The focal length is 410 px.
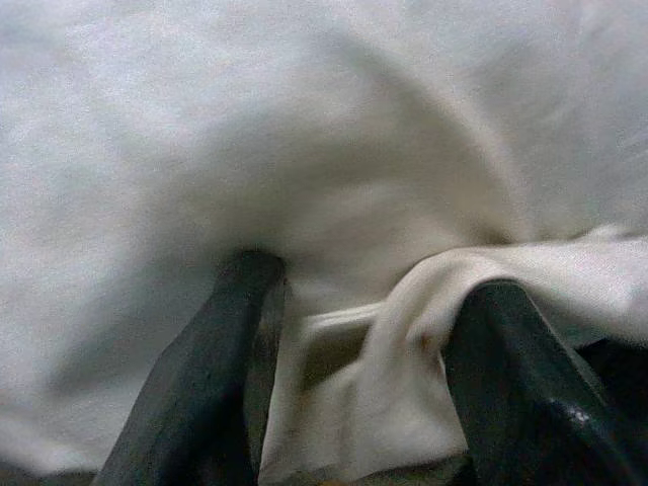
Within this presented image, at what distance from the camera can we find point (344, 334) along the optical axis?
94 mm

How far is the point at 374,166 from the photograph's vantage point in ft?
0.27

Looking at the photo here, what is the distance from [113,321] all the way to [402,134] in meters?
0.07

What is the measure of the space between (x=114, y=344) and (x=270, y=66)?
6.4 centimetres

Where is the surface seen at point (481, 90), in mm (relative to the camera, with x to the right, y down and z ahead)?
(32, -30, 85)

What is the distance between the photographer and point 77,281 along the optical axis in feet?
0.27

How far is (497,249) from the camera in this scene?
92mm

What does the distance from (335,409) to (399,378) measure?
18 mm

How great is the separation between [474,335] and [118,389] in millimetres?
76

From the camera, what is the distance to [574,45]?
0.09 meters

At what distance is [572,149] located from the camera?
0.324ft

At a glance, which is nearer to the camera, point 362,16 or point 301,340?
point 362,16

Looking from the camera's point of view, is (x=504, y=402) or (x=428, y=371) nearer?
(x=504, y=402)

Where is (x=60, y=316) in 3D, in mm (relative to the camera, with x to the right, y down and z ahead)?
(-53, 15, 83)

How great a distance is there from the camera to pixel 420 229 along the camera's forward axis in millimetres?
93

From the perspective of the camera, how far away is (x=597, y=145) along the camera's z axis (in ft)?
0.33

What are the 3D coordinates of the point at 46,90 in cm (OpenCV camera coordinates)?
(-5.2, -2.8, 7.7)

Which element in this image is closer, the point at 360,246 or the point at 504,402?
the point at 504,402

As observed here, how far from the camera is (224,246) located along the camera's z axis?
8.7 centimetres

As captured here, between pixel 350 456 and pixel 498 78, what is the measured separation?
88 mm

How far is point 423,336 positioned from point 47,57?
0.296 ft
